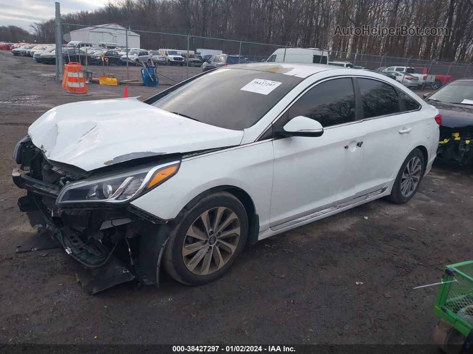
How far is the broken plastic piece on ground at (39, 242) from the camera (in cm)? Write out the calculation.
Endpoints: (15, 252), (58, 246)
Physical size ≈ 38.3 cm
Size in the image = √((58 - 15)² + (252 - 246)²) = 43 px
Focal length ≈ 360 px
Distance = focal length × physical size / size in the image = 360 × 38.3 / 43 = 320.7 cm
